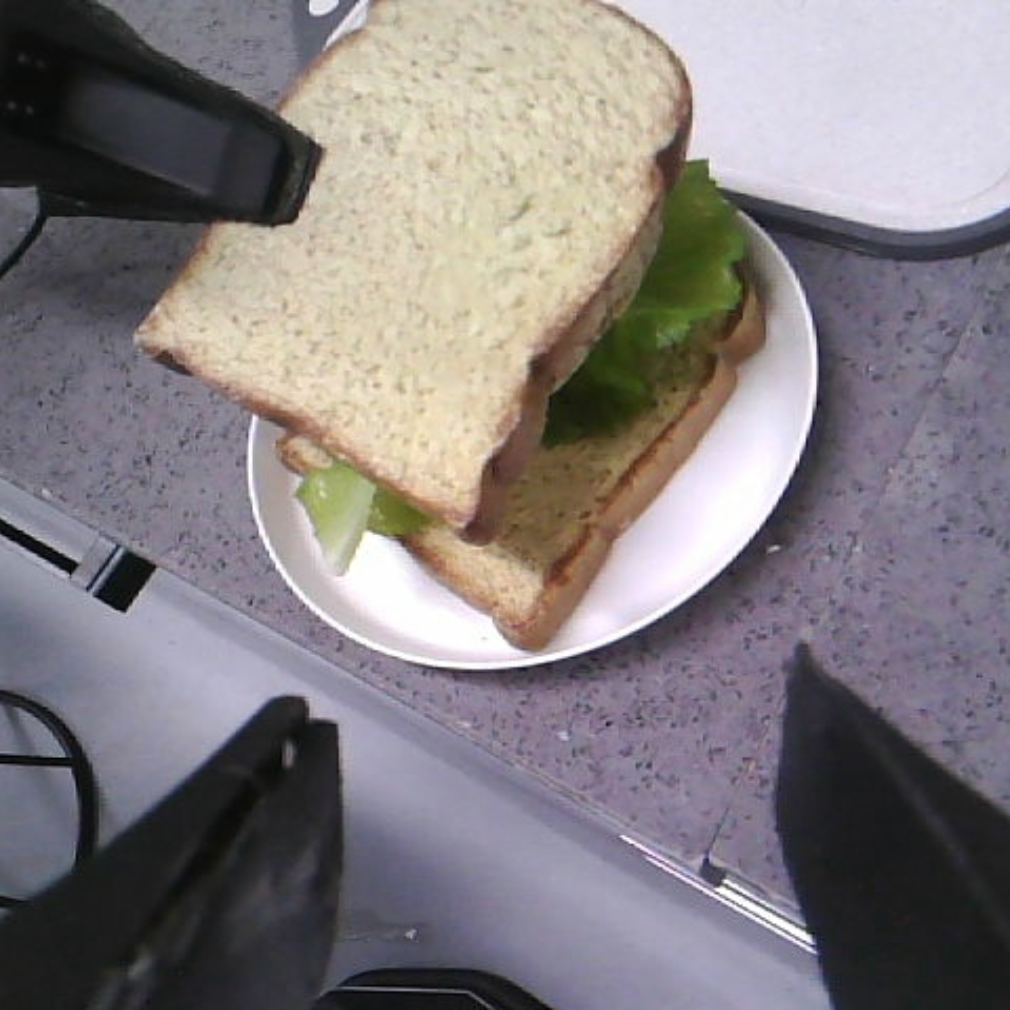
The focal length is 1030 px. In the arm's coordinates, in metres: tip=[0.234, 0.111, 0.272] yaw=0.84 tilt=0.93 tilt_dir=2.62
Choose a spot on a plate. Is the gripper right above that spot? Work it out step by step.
Plate: pixel (386, 604)
Going straight down, the gripper lands at: (742, 953)
Offset right in the picture ≈ -0.096 m
Offset up in the picture ≈ 0.101 m
Picture right, in the arm's axes = (cos(yaw), sin(yaw)) = (cos(0.84), sin(0.84)) = (0.667, 0.745)
Picture up, in the arm's axes = (-sin(yaw), cos(yaw)) = (-0.745, 0.667)
Move = offset right × picture right + offset up × picture up = -0.096 × (0.667, 0.745) + 0.101 × (-0.745, 0.667) = (-0.139, -0.004) m
Target = tip + move = (0.234, 0.111) + (-0.139, -0.004) = (0.095, 0.107) m
Distance to move = √((-0.139)² + (-0.004)²) = 0.139 m
Lined up (within 0.02 m)? 0.139 ≥ 0.02, so no
